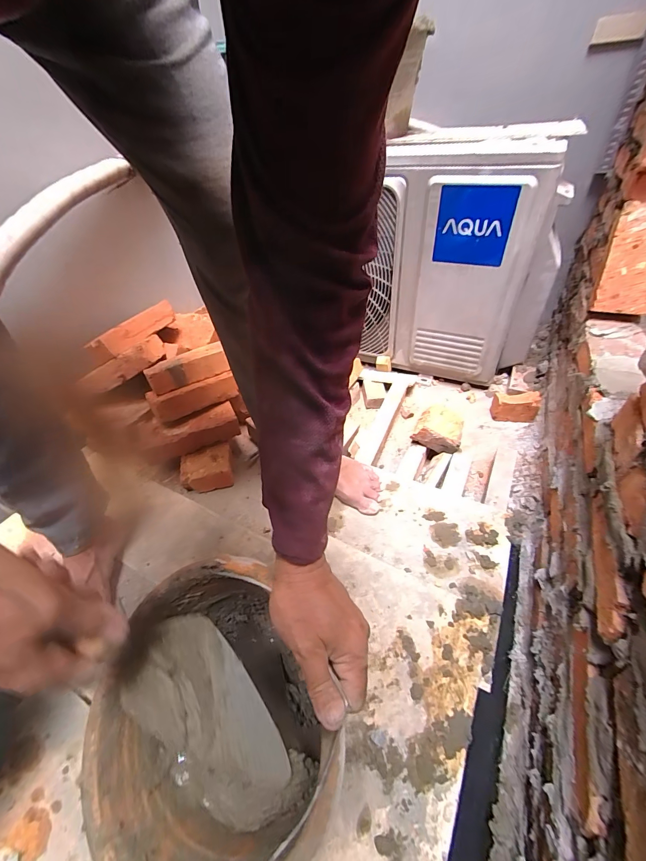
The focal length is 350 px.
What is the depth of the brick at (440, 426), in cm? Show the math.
Opposite edges: (411, 434), (462, 434)
True size ≈ 11.6 cm
Size in pixels = 462 − 411 = 51 px
Depth = focal length × true size / size in pixels = 350 × 11.6 / 51 = 79.6 cm
